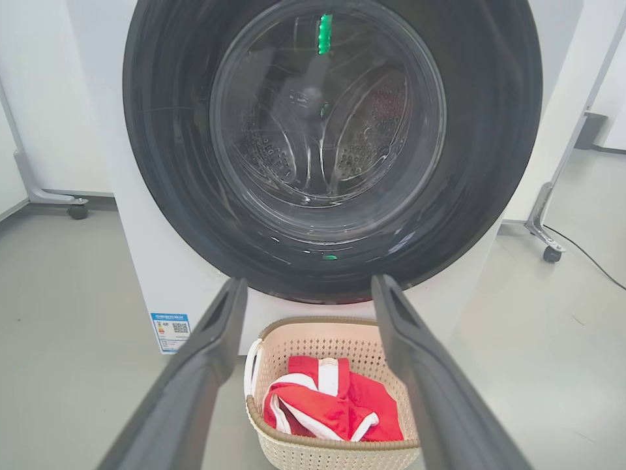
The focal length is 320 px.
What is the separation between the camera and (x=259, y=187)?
463 mm

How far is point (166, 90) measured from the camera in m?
0.367

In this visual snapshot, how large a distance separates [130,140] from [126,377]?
372 mm

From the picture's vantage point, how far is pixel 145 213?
0.460 m

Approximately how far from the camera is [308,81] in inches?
16.40

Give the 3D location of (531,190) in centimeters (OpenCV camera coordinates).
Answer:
(75.0, -15.0, 110.3)

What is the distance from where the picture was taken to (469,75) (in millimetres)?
367

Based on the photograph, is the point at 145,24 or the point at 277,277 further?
the point at 277,277

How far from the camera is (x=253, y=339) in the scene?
1.838 ft

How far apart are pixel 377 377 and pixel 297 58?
474 millimetres

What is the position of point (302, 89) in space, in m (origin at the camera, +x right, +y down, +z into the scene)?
(-0.013, -0.189, 0.423)

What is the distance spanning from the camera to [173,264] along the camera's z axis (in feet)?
1.662

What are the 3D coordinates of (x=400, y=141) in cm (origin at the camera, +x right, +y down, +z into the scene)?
(11.9, -12.8, 44.5)

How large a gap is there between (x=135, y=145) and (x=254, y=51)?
186mm

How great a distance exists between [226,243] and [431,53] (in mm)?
353

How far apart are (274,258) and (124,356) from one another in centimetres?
32.2

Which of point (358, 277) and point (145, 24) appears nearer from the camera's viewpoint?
point (145, 24)

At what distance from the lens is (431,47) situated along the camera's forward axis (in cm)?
37.2

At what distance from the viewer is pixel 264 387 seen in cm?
44.4

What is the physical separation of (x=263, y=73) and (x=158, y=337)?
481 mm

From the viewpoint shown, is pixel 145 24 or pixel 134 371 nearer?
pixel 145 24
